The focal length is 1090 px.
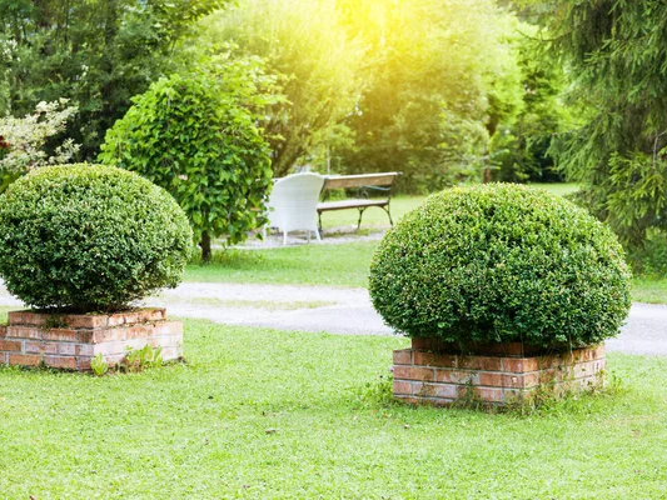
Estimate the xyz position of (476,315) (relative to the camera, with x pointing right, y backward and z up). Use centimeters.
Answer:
(78, -595, -36)

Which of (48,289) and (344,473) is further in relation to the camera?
(48,289)

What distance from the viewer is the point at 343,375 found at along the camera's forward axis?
24.1ft

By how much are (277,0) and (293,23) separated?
0.62 meters

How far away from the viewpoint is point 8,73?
19.7 m

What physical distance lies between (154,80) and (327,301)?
9.45 meters

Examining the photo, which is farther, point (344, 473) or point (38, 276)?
point (38, 276)

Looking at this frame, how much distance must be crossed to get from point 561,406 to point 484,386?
1.46ft

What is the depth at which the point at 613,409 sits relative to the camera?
244 inches

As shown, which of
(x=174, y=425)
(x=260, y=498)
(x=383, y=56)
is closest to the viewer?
(x=260, y=498)

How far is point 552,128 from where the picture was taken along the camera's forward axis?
4400 cm

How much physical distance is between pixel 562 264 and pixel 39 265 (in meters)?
3.56

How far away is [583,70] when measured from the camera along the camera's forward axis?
1374 cm

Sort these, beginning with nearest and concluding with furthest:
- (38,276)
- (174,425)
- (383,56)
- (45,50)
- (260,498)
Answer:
(260,498) < (174,425) < (38,276) < (45,50) < (383,56)

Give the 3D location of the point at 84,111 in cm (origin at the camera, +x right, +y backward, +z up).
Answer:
(-461, -2019, 256)

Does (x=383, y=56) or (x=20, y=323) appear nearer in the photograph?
(x=20, y=323)

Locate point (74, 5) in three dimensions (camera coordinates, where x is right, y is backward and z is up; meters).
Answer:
(-4.97, -20.91, 4.69)

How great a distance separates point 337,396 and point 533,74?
3991 cm

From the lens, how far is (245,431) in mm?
5681

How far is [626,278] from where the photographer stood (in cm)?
642

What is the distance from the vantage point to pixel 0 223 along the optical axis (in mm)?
7616

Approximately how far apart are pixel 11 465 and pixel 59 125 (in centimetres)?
1457

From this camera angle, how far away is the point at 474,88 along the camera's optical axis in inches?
1555
